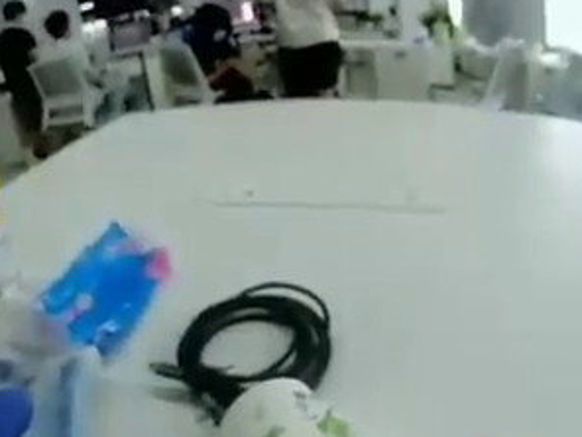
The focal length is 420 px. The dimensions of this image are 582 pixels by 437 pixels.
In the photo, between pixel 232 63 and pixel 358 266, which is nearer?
pixel 358 266

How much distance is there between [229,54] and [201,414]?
8.118 feet

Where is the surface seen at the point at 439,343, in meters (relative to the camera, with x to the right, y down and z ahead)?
(0.105, 0.082, 0.267)

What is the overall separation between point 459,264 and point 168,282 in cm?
25.8

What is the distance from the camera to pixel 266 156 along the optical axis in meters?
0.635

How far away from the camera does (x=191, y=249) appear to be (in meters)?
0.399

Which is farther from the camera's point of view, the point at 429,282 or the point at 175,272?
the point at 175,272

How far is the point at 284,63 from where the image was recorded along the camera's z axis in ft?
8.591

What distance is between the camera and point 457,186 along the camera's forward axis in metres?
0.507

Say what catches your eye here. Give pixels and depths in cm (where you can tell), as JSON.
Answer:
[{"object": "coiled black cable", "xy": [252, 341]}, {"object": "table", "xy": [527, 247], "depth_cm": 37.3}]

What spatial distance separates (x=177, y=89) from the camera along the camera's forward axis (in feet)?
8.524

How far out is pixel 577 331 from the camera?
263mm

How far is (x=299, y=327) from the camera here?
282mm

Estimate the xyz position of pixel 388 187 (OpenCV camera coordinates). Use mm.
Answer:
(120, -39, 505)

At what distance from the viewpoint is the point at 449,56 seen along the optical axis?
109.39 inches

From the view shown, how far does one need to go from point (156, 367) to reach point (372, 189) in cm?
34.6

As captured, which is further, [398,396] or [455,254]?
[455,254]

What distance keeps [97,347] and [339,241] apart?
0.236 meters
